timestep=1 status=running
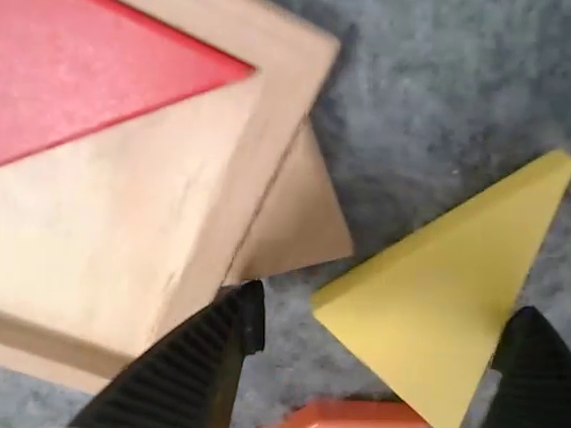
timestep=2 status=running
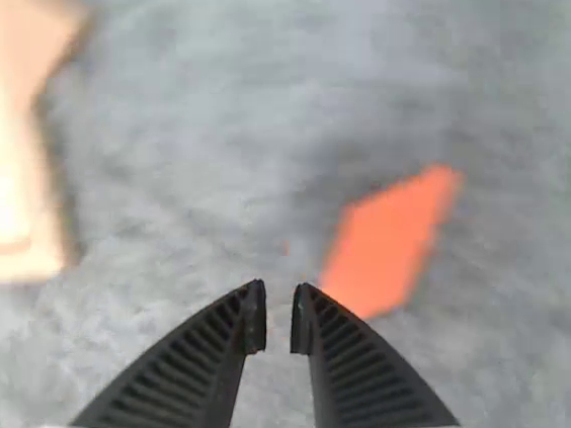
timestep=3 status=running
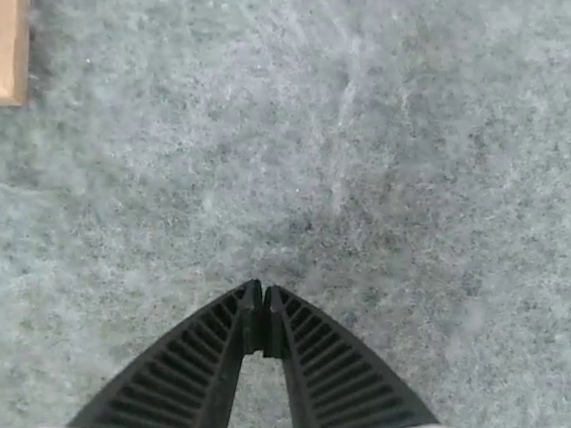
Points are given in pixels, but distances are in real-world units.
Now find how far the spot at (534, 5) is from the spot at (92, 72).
I get 167 millimeters.
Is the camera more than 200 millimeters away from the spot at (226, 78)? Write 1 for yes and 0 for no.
0
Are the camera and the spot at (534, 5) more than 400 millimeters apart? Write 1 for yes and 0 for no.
0
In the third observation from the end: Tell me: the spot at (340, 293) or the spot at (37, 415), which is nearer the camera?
The spot at (340, 293), it seems.
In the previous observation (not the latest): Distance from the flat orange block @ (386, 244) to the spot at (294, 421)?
roughly 74 millimeters
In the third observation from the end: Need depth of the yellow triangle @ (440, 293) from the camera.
The yellow triangle @ (440, 293) sits about 109 millimeters away.
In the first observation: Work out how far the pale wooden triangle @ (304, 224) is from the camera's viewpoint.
104 millimeters, roughly.
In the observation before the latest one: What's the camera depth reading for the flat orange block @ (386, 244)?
The camera is 161 millimeters from the flat orange block @ (386, 244).
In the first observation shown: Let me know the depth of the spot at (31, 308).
Somewhere near 135 millimeters.
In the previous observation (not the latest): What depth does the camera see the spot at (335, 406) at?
Roughly 85 millimeters from the viewpoint.
